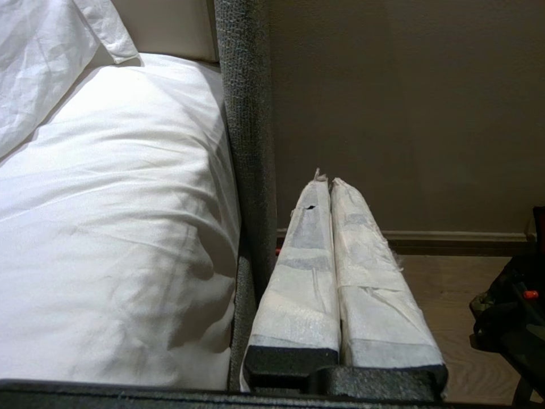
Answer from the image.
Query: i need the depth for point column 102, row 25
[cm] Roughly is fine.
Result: Point column 102, row 25 sits about 43 cm away.
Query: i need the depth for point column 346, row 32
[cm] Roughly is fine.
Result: Point column 346, row 32 sits about 63 cm away.
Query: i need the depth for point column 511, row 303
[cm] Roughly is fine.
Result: Point column 511, row 303 sits about 72 cm away.
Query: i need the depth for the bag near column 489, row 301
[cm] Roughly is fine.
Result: The bag near column 489, row 301 sits about 81 cm away.
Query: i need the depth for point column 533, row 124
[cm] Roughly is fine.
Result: Point column 533, row 124 sits about 71 cm away.
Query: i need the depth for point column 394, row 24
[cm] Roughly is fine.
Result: Point column 394, row 24 sits about 61 cm away.
